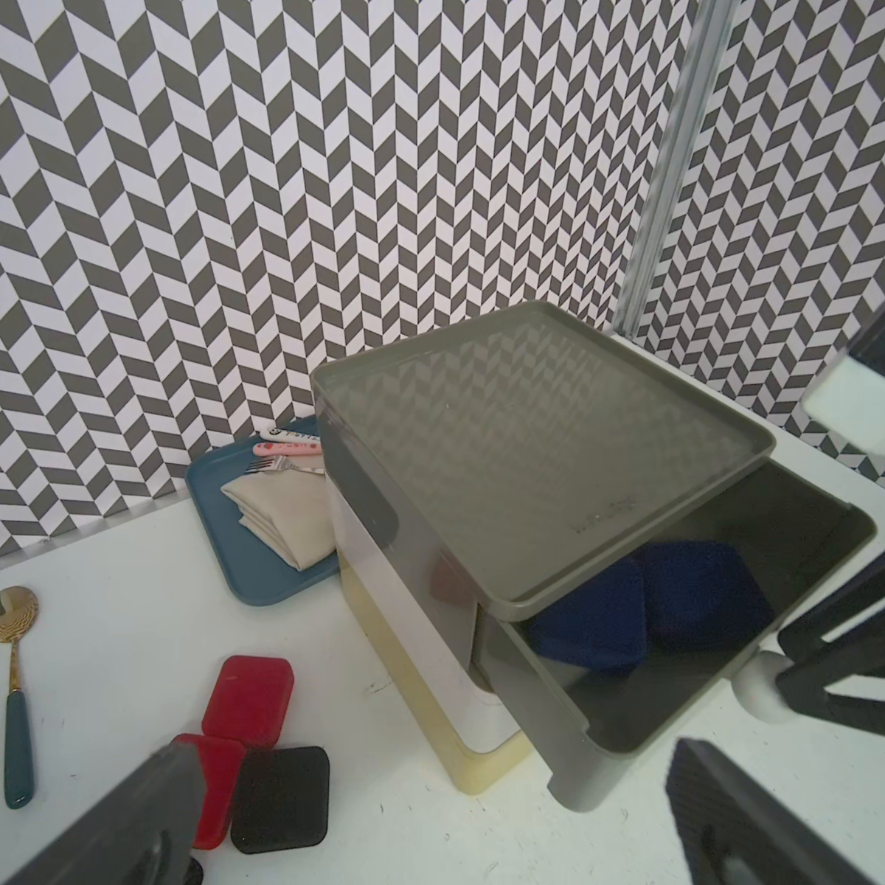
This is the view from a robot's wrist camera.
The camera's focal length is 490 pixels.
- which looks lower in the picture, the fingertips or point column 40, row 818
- Point column 40, row 818.
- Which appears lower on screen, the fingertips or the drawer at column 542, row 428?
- The fingertips.
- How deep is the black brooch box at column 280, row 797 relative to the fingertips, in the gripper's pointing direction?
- About 0.140 meters.
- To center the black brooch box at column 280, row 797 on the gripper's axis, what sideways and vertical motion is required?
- 0.083 meters left; 0.244 meters down.
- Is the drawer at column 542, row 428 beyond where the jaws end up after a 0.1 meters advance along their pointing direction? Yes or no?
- Yes.
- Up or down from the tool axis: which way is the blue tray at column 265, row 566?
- Down.
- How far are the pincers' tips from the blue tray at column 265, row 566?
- About 0.400 meters.
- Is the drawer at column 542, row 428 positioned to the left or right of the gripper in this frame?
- Right.
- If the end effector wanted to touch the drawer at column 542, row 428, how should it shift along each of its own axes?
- 0.080 meters right; 0.022 meters down; 0.205 meters forward.
